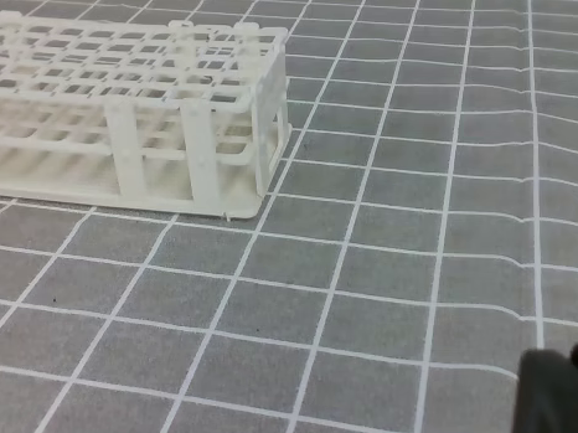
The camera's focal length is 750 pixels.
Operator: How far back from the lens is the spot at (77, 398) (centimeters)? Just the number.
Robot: 30
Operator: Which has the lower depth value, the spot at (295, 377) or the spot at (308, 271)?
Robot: spot at (295, 377)
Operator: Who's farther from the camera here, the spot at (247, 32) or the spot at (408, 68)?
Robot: spot at (408, 68)
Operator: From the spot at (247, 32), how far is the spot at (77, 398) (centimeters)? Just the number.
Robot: 23
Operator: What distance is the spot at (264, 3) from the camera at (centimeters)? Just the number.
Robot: 69
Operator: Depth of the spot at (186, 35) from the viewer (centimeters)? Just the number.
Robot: 44
